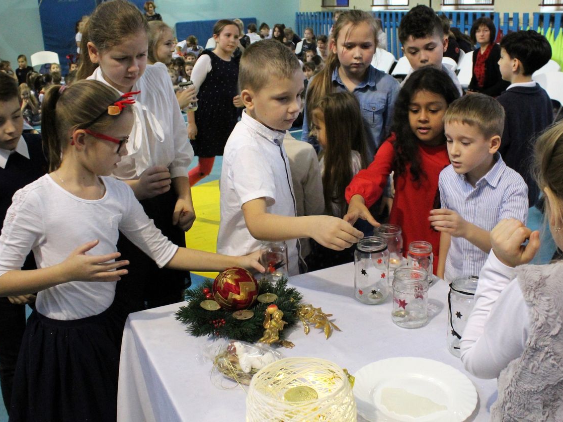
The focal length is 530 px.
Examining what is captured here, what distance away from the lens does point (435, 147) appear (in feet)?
7.03

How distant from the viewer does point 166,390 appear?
3.97 feet

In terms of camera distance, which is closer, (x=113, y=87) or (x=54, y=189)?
(x=54, y=189)

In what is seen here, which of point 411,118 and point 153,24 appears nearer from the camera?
point 411,118

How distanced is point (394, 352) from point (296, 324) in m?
0.28

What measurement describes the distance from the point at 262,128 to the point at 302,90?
20 cm

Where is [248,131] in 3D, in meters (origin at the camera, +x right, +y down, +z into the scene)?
(-0.11, -0.27, 1.79)

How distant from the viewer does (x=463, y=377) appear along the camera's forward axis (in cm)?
116

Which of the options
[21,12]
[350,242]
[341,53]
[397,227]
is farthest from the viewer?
[21,12]

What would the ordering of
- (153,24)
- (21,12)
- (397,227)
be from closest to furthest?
(397,227) < (153,24) < (21,12)

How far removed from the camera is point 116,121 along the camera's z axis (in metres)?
1.57

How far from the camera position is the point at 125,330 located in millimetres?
1521

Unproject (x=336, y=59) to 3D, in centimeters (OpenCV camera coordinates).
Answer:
(30, -81, 284)

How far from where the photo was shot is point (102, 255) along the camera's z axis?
1.42m

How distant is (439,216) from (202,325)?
0.76 meters

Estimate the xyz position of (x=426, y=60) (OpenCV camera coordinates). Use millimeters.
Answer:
(788, -817, 2866)

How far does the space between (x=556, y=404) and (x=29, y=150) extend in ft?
6.17

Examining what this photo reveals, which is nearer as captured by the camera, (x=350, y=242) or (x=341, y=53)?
(x=350, y=242)

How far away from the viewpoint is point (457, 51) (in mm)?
7380

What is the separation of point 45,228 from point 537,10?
37.7 ft

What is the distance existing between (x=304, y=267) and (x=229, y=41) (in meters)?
3.11

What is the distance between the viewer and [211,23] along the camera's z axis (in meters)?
14.9

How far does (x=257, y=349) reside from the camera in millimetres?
1249
